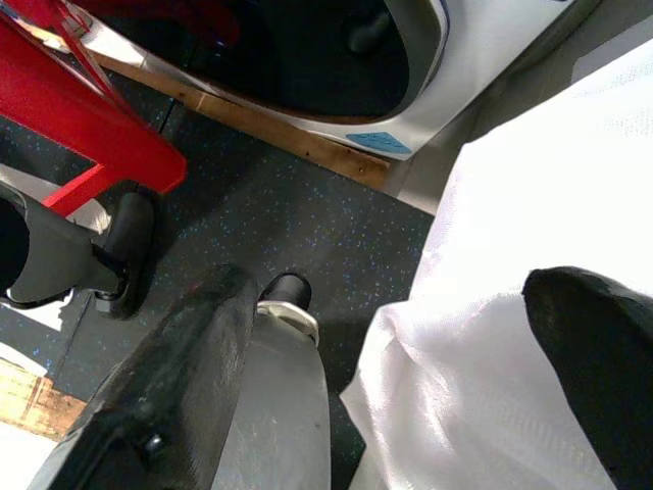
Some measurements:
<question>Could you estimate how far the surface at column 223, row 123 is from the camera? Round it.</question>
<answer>roughly 71 cm</answer>
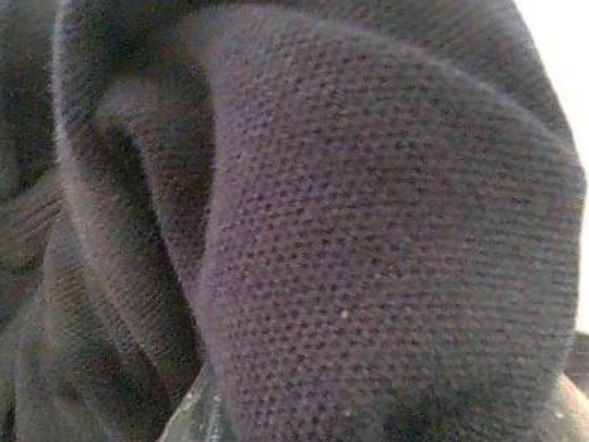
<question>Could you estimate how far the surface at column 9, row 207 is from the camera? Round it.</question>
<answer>roughly 10 cm</answer>
